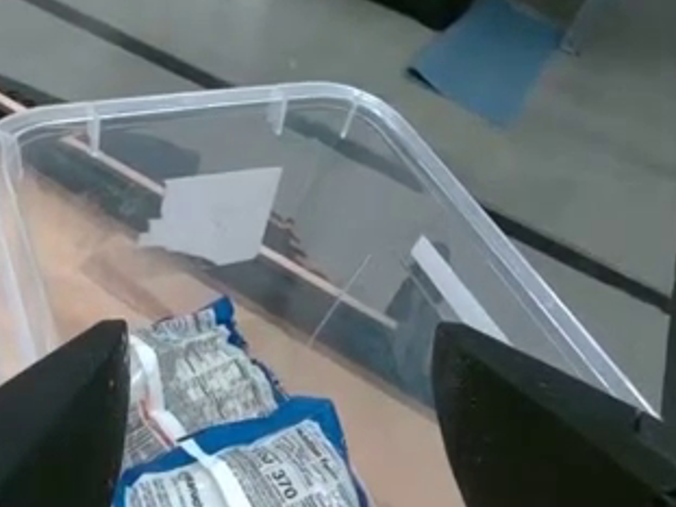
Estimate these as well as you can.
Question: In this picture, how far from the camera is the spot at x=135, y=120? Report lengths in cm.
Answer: 28.0

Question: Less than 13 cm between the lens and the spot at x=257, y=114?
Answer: no

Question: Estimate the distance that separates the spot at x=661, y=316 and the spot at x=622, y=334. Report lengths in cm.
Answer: 14.6

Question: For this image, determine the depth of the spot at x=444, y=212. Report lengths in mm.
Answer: 296

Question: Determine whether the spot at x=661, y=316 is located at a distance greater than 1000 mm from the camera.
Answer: yes

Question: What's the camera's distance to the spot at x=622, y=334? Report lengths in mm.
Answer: 1664

